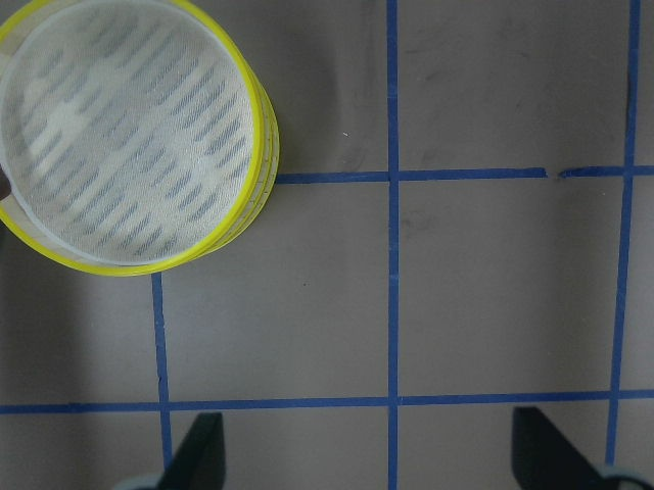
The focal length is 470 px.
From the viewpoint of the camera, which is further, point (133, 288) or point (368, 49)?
point (133, 288)

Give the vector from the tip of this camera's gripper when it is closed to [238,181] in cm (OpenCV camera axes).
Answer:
(-8.8, -10.9, 22.5)

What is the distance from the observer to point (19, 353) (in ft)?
1.619

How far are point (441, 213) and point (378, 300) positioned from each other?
0.110 metres

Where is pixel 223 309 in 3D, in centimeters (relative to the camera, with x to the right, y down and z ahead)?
(-11.4, 7.0, 48.8)

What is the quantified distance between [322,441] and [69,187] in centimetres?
35.2

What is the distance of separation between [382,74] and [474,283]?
9.03 inches

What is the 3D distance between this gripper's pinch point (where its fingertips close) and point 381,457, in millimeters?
394

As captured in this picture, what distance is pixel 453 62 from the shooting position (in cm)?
45.7

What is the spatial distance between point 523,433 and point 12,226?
0.374m

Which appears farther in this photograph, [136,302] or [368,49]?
[136,302]

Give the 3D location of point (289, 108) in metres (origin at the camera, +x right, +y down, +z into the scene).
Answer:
(-0.042, -0.130, 0.461)

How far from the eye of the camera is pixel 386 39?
0.454m

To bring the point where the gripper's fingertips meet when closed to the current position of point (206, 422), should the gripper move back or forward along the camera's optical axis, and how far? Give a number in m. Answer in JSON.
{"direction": "back", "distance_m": 0.024}

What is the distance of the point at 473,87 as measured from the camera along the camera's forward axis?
46.0 cm

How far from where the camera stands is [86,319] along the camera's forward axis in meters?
0.489

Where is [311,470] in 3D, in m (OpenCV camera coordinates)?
(-0.024, 0.248, 0.512)

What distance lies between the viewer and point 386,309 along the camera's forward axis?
48.9 cm

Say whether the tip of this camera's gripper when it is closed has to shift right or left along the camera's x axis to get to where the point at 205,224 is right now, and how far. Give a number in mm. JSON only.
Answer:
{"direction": "left", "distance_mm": 116}

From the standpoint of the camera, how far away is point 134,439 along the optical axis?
1.662 feet

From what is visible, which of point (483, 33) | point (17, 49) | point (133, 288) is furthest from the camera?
point (133, 288)

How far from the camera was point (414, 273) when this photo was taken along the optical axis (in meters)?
0.484

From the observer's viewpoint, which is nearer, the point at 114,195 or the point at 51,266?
the point at 114,195

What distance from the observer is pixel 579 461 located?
11.2cm

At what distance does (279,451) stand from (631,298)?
404 millimetres

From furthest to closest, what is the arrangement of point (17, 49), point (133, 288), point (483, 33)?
point (133, 288)
point (483, 33)
point (17, 49)

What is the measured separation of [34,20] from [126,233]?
169 millimetres
